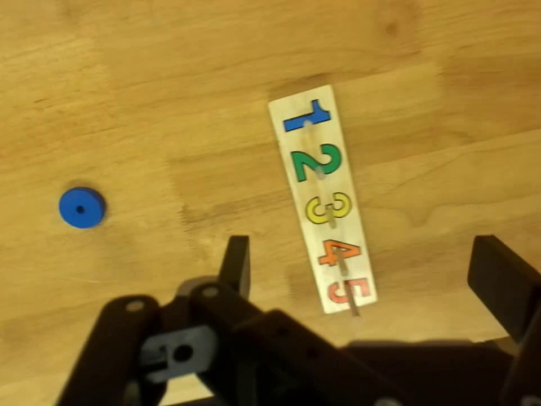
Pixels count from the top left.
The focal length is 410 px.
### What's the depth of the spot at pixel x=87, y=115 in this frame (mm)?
It's roughly 355 millimeters from the lens.

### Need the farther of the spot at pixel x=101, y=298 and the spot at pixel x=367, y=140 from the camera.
The spot at pixel x=101, y=298 is further away.

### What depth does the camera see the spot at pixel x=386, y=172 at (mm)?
The depth is 369 millimeters.

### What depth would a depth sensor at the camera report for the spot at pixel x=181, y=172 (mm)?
The depth is 372 millimeters.

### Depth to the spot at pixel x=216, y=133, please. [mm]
It's 359 millimeters away.

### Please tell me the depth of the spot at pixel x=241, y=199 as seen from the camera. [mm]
380 millimeters or so.

